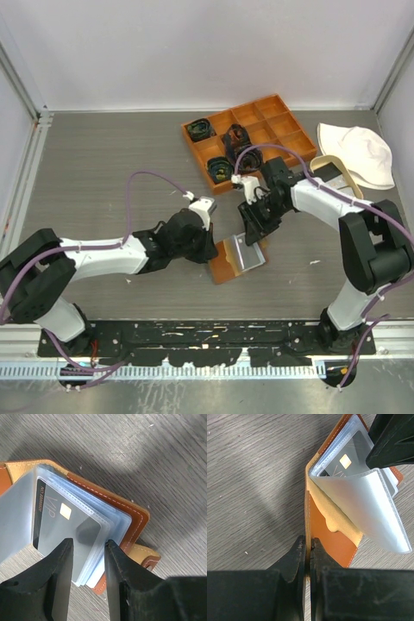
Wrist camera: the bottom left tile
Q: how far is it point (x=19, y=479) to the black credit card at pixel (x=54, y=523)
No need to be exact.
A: 4 centimeters.
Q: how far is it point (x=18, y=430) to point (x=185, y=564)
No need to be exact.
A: 16 centimeters.
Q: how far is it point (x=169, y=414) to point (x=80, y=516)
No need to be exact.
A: 8 centimeters.
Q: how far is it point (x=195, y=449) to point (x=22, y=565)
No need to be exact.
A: 20 centimeters.
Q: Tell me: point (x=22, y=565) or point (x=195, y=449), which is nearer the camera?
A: Point (x=195, y=449).
